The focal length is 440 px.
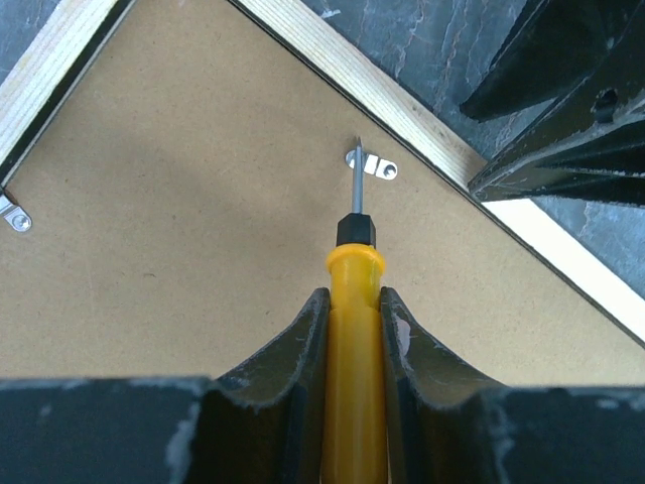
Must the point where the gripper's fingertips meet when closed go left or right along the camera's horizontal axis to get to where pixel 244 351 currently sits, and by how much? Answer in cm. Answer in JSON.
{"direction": "left", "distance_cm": 4.6}

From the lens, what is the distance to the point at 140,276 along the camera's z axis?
0.619 feet

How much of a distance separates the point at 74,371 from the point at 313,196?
0.415ft

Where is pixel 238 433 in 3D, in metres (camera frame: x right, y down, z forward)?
(-0.008, 0.019, 0.045)

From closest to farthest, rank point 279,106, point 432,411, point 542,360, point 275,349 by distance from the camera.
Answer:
point 432,411 < point 275,349 < point 279,106 < point 542,360

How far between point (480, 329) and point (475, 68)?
12.1 centimetres

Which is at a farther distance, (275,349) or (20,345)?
(20,345)

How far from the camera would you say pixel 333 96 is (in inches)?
7.11

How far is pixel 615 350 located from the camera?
0.681ft

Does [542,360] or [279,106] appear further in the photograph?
[542,360]

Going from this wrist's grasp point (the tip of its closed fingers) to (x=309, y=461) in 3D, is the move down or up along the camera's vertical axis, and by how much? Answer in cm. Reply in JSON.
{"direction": "down", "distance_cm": 2.0}

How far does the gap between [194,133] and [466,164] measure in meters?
0.112

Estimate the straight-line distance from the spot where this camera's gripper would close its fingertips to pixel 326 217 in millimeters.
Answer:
51

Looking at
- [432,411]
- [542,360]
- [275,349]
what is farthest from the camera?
[542,360]

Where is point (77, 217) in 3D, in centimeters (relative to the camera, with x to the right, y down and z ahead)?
(-9.8, -1.0, 18.4)

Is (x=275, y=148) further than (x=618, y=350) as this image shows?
No

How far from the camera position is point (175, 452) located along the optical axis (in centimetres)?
3.3

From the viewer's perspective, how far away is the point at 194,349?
7.68 inches

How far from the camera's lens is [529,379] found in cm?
20.6

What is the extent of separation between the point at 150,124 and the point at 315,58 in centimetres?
7.0

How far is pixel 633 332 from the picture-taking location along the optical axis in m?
0.197

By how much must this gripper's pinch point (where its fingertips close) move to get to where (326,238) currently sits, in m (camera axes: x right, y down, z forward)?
(-0.010, -0.021, 0.041)

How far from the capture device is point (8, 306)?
0.188 meters

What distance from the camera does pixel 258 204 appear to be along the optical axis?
0.611 feet

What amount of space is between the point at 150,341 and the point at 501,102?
180mm

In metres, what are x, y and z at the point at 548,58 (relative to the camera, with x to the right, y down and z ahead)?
(0.082, -0.066, 0.151)
